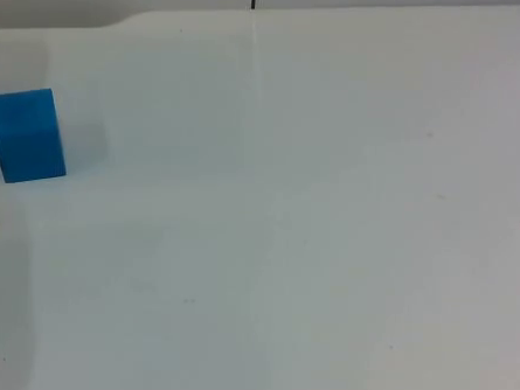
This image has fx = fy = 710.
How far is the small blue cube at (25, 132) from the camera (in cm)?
54.7
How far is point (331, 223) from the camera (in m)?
0.530
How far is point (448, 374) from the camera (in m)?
0.445
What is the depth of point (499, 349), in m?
0.456
